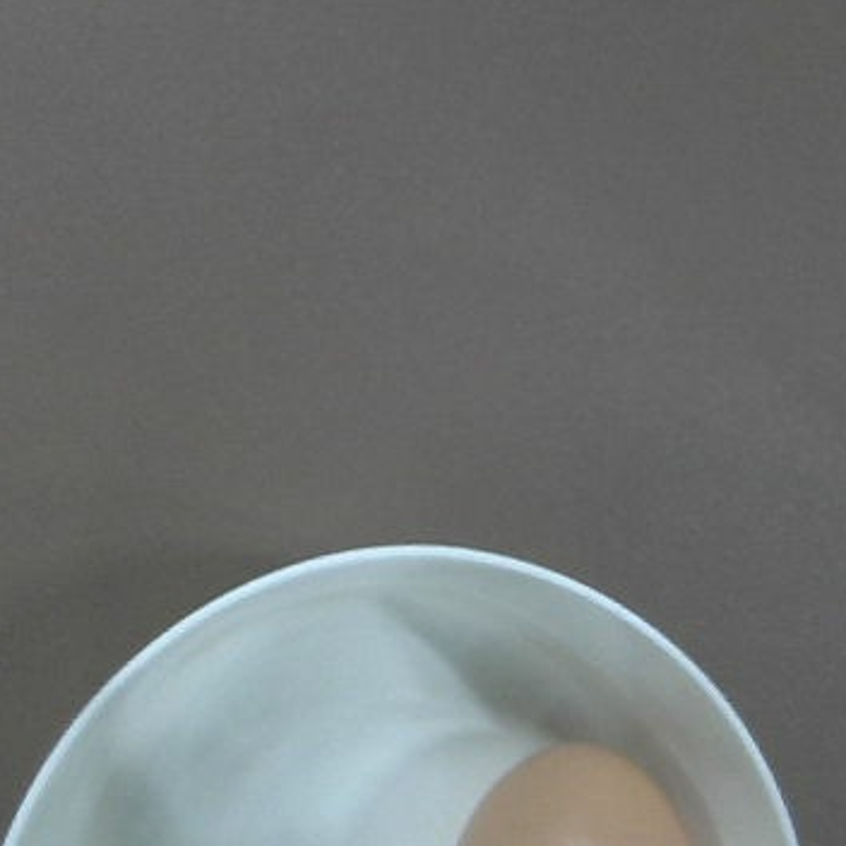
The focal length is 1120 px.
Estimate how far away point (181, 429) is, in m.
0.201
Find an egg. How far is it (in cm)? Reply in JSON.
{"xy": [575, 844], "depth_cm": 17.5}
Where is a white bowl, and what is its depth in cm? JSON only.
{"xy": [279, 772], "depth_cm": 19.5}
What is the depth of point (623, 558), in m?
0.212
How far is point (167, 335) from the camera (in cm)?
20.2
